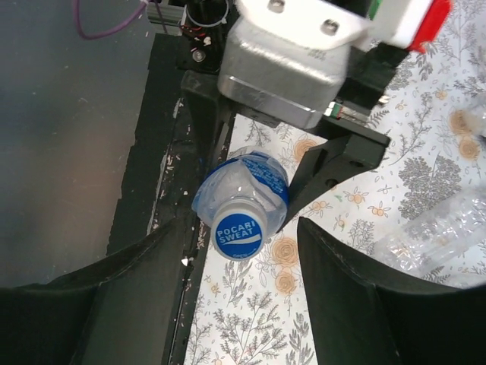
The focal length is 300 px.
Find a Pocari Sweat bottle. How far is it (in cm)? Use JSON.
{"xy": [241, 199], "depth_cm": 17.1}
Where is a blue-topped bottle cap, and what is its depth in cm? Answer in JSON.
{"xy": [238, 232], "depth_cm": 15.6}
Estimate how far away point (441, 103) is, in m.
0.447
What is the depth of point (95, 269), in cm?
8.3
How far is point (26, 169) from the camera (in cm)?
44.2
